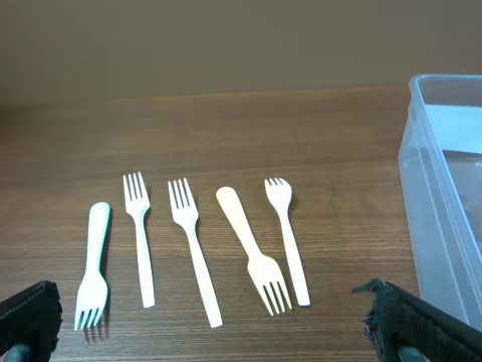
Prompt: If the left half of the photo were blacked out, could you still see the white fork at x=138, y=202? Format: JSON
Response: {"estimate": "no"}

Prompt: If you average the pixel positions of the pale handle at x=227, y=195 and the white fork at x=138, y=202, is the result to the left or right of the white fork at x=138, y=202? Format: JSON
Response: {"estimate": "right"}

